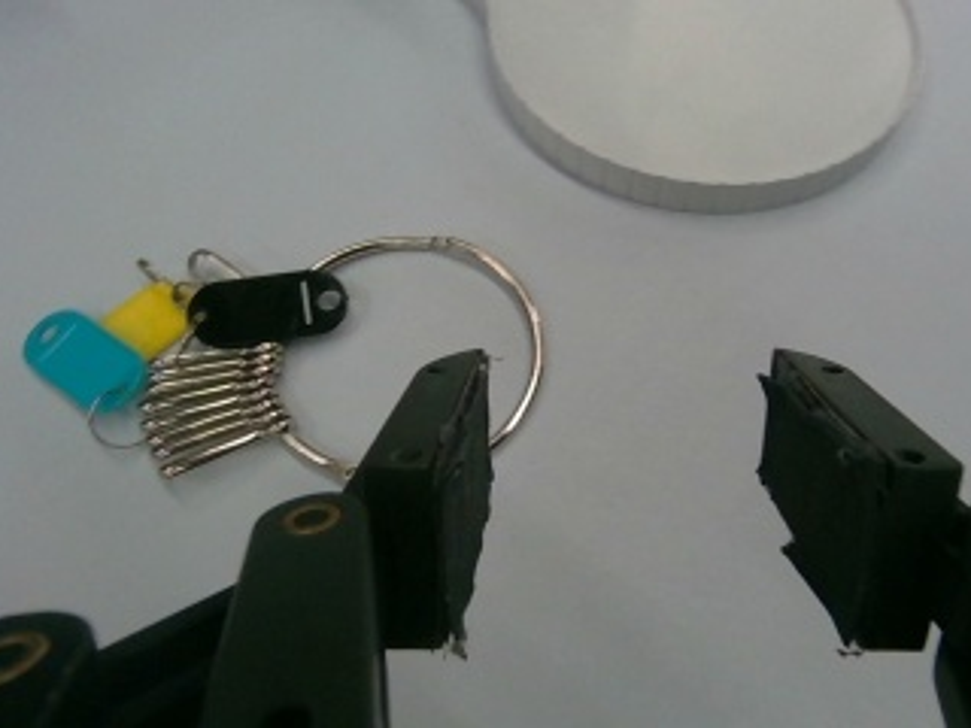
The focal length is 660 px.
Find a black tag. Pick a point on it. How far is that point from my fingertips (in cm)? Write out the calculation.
Where the fingertips would meet: at (624, 402), depth ≈ 11.2 cm
Black tag: at (250, 310), depth ≈ 20.3 cm
Forward = object depth - fingertip depth = 20.3 - 11.2 = 9.1 cm
Right of the fingertips ≈ -10.8 cm
Down from the fingertips ≈ -2.3 cm
Distance = √(forward² + right² + down²) = √(9.1² + (-10.8)² + (-2.3)²) = 14.3 cm
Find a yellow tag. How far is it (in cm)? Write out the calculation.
Pixel: (147, 323)
Edge pixels: (121, 341), (176, 304)
Apparent span = √((176 - 121)² + (341 - 304)²) = 66 px
Physical span ≈ 2.0 cm
Distance = focal length · physical span / apparent span = 660 · 2.0 / 66 = 20.0 cm
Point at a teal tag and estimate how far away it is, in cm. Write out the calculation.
Pixel: (89, 365)
Edge pixels: (64, 390), (107, 332)
Apparent span = √((107 - 64)² + (390 - 332)²) = 72 px
Physical span ≈ 2.1 cm
Distance = focal length · physical span / apparent span = 660 · 2.1 / 72 = 19.2 cm
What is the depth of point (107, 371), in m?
0.196
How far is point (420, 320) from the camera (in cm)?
21.6
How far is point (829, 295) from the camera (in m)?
0.222
